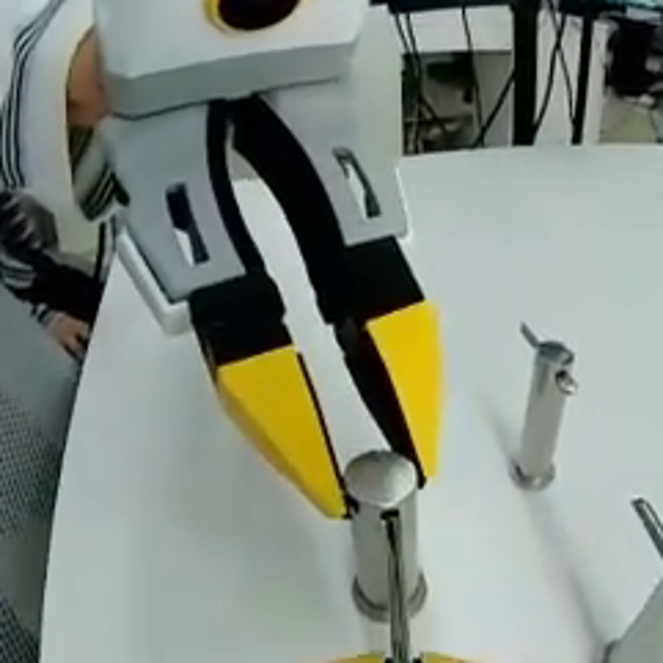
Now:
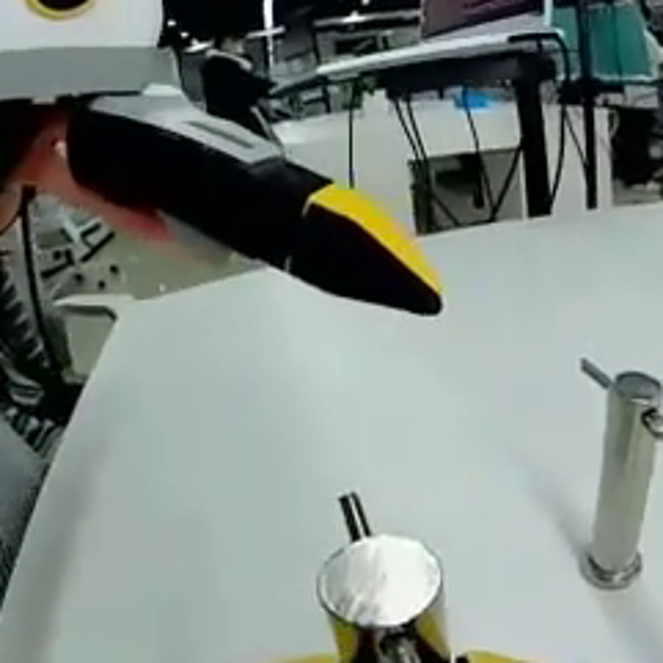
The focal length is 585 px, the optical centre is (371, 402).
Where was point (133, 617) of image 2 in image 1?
[170, 492]
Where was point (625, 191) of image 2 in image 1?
[616, 103]
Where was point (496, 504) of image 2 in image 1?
[451, 415]
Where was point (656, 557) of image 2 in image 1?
[567, 470]
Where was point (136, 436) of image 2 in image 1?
[156, 337]
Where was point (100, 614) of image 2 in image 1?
[142, 490]
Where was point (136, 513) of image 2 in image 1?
[164, 405]
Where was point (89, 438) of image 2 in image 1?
[114, 338]
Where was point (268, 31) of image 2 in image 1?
out of view
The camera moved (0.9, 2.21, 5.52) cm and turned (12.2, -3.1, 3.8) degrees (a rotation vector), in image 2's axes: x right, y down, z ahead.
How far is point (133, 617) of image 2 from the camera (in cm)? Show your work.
Match in image 1: (170, 492)
Lens distortion: too large to triangulate
Estimated depth ≈ 16.6 cm
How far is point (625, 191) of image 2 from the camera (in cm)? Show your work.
Match in image 1: (616, 103)
Lens distortion: too large to triangulate
Estimated depth ≈ 352.0 cm
